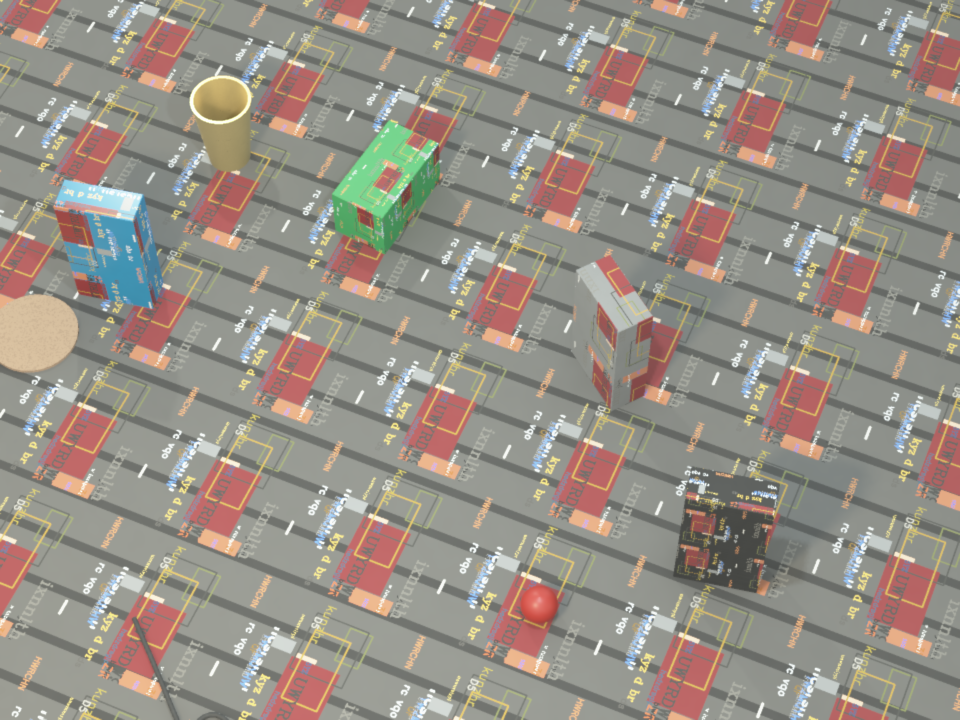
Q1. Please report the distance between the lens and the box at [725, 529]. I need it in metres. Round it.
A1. 2.2 m

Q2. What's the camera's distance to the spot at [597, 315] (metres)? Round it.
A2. 2.3 m

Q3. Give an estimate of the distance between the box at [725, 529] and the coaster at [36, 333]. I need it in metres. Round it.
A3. 0.8 m

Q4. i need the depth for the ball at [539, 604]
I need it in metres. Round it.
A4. 2.3 m

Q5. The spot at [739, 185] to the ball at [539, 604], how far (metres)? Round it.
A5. 0.6 m

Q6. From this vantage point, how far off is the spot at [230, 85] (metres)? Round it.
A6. 2.6 m

